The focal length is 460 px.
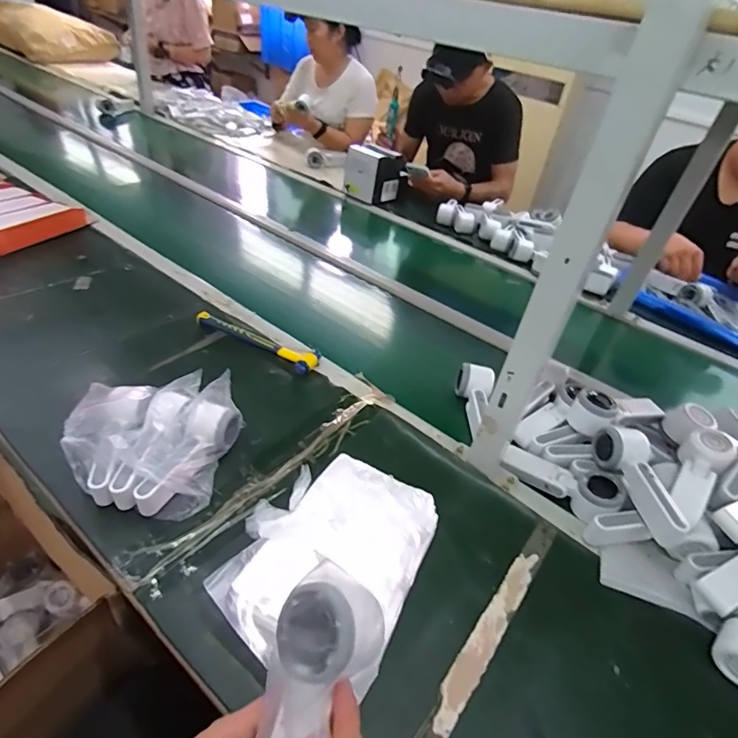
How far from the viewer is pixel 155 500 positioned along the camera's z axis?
563 millimetres

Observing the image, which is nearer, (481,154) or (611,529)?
(611,529)

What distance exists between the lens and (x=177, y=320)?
33.99 inches

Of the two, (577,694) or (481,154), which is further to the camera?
(481,154)

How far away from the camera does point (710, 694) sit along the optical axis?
47.4cm

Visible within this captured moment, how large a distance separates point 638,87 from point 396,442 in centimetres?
47.5

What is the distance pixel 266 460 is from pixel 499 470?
33.3 centimetres

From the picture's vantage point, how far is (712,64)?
36.9 centimetres

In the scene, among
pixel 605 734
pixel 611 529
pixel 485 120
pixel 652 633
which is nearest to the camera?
pixel 605 734

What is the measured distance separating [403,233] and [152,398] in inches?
45.34

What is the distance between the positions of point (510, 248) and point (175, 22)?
2028 mm

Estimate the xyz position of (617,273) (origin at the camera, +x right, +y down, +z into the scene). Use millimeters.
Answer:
(625, -240, 1166)

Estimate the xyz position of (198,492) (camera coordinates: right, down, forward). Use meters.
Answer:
(-0.213, 0.154, 0.579)

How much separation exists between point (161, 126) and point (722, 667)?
7.487ft

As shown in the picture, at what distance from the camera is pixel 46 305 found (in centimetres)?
84.7

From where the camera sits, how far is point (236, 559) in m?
0.476

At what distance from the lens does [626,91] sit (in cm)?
37.9

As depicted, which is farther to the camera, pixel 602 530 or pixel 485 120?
pixel 485 120

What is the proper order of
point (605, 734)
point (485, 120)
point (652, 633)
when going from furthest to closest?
1. point (485, 120)
2. point (652, 633)
3. point (605, 734)

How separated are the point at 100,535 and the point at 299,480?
233 mm

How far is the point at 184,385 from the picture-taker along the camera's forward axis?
2.082ft

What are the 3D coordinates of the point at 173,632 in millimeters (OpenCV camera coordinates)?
(-197, 265, 468)

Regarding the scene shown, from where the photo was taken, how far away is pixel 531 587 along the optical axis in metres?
0.547
